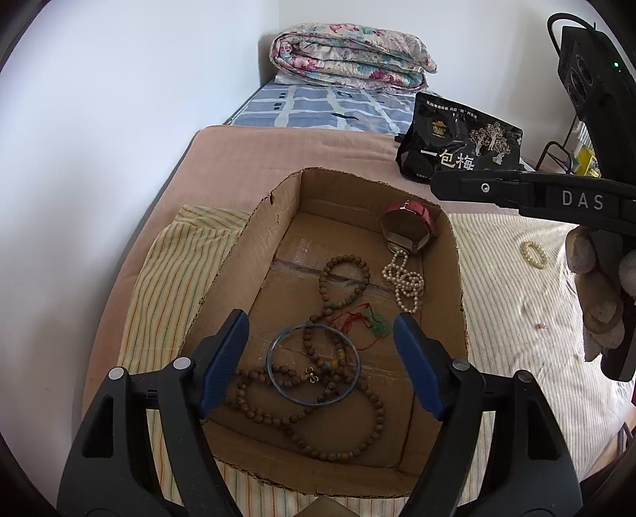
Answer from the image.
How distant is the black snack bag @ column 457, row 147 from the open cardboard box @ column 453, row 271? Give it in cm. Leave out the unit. 27.0
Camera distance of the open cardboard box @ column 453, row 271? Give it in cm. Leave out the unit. 18.9
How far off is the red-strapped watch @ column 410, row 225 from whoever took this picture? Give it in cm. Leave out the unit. 24.2
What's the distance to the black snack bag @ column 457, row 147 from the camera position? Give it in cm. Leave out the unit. 33.9
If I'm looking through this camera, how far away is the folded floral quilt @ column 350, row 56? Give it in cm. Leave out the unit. 79.6
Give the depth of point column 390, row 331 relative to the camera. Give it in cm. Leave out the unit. 20.4
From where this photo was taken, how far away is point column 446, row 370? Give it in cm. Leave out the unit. 6.7
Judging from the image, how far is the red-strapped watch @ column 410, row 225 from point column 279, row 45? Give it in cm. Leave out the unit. 96.5
